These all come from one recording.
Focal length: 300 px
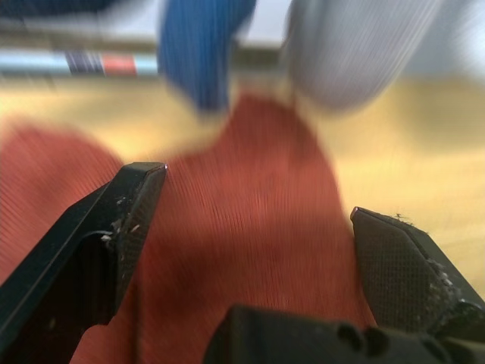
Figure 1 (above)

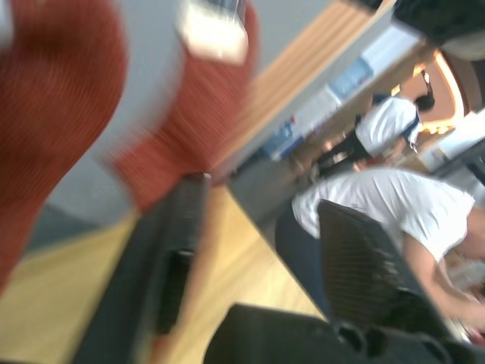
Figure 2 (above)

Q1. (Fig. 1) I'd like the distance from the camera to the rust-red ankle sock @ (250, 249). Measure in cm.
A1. ~9.9 cm

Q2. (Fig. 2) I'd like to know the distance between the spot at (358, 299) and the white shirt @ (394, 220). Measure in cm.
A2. ~98.2 cm

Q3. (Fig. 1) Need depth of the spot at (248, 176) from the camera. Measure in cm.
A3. ~10.9 cm

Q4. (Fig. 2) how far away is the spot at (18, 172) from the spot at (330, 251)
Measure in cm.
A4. ~9.9 cm

